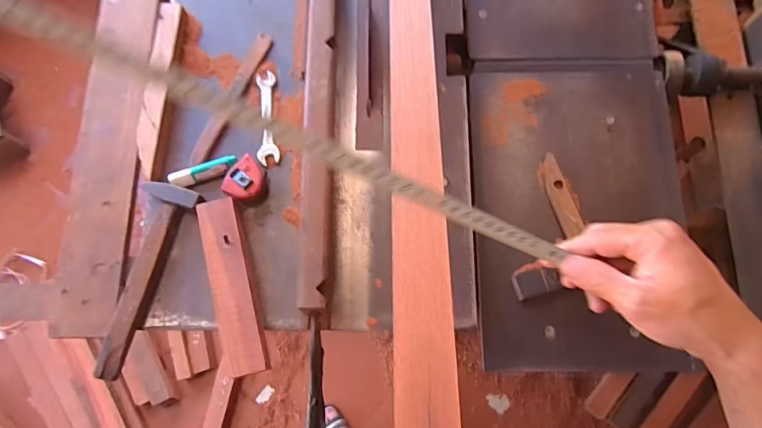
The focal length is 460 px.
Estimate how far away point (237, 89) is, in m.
0.748
